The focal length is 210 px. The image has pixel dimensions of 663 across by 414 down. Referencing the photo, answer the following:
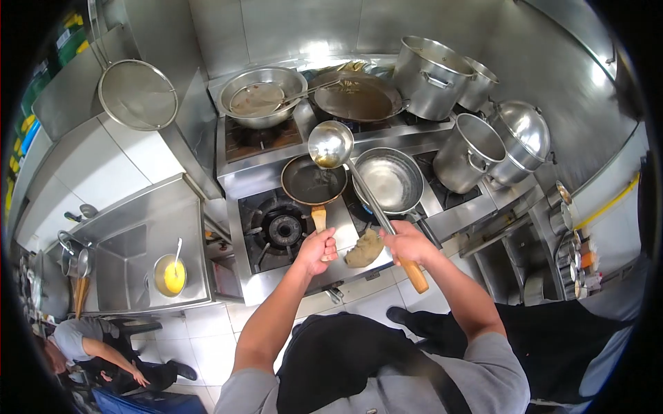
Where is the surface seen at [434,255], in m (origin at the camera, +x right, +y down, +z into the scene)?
(0.201, 0.098, 0.371)

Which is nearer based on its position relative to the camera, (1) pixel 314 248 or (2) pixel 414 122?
(1) pixel 314 248

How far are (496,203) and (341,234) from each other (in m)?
0.87

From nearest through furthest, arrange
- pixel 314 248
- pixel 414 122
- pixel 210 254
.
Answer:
pixel 314 248 < pixel 414 122 < pixel 210 254

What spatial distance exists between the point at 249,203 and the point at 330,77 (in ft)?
2.26

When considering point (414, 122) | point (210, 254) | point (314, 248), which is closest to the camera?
point (314, 248)

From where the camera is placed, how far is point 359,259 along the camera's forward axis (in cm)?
68.3

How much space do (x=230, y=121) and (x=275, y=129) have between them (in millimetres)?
242

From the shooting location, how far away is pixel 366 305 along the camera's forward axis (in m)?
1.34

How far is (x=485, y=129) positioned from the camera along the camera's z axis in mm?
747

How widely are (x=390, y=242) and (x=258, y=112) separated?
0.70m

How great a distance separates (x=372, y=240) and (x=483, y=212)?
0.74 m

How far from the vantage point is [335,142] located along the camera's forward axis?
649mm

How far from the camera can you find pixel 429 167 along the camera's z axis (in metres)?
0.96

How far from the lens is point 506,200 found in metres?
0.90

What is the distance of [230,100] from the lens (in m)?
0.74

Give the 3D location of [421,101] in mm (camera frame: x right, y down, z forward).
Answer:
(432, -499, 861)

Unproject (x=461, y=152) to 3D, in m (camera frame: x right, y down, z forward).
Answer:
(0.508, -0.207, 0.700)

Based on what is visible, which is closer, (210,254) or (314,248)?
(314,248)

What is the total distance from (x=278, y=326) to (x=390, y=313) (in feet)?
3.91

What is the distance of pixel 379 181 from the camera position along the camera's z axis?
84.4 centimetres

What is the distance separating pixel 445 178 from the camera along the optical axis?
0.86 m
